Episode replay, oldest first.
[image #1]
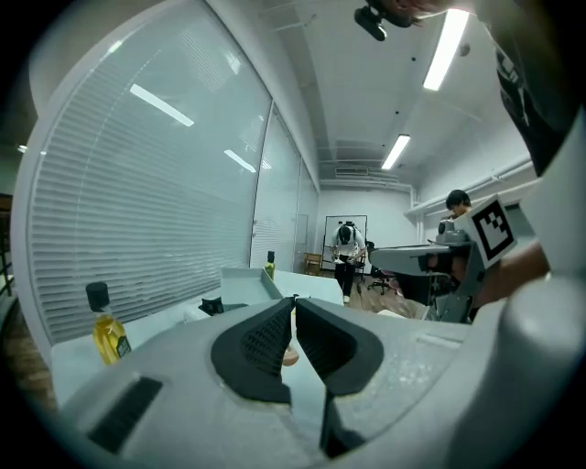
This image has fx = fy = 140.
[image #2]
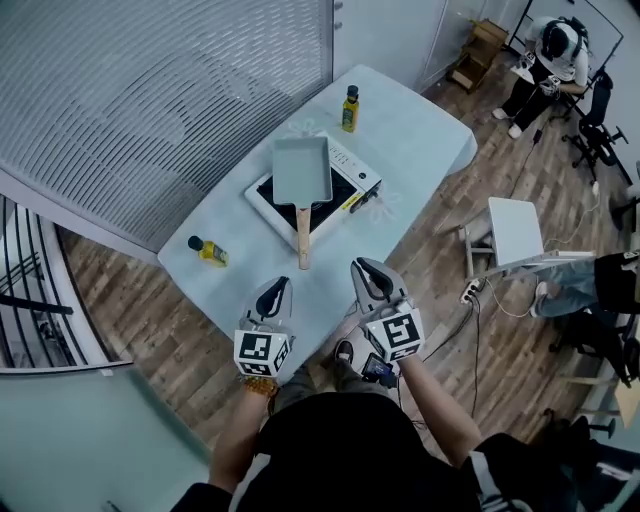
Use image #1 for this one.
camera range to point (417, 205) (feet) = 9.5
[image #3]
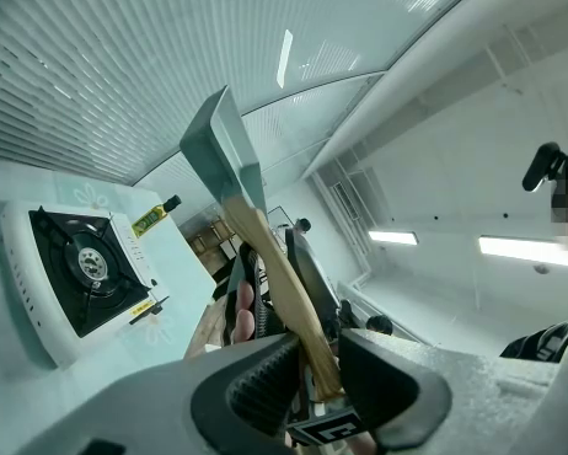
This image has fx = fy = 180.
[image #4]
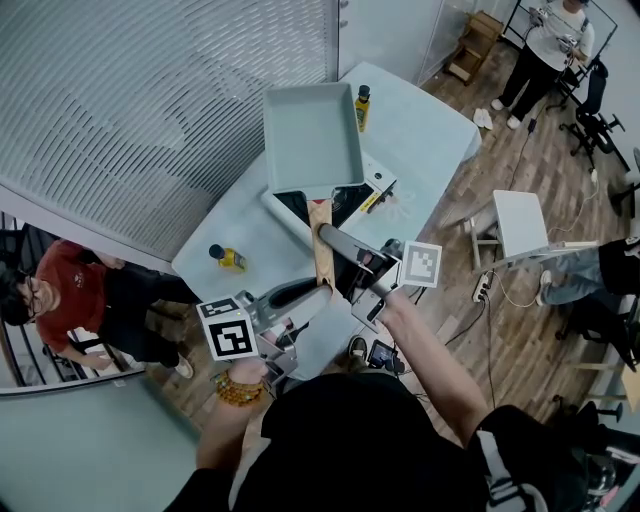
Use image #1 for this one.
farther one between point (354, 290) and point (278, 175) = point (354, 290)
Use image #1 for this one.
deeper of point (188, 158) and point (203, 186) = point (203, 186)
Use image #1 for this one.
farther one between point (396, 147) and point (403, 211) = point (403, 211)
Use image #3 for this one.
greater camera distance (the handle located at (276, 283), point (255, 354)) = handle located at (276, 283)
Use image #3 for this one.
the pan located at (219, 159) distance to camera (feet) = 0.4
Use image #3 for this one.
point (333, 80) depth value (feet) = 2.8
